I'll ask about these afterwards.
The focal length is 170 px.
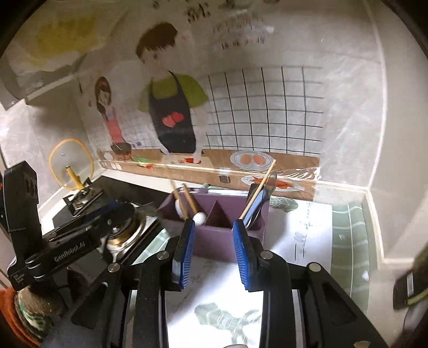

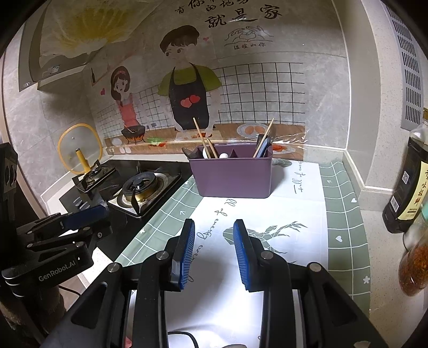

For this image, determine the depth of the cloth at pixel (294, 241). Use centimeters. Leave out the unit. 26.0
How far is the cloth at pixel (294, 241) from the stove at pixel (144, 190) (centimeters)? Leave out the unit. 39.5
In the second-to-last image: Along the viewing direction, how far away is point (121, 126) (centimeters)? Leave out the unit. 58.7
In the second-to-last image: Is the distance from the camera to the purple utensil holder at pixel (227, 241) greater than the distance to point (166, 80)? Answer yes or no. no
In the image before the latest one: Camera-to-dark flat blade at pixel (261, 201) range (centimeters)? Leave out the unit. 25.2
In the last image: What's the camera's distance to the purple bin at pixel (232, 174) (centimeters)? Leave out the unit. 35.7
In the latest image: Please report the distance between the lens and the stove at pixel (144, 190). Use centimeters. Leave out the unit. 43.8
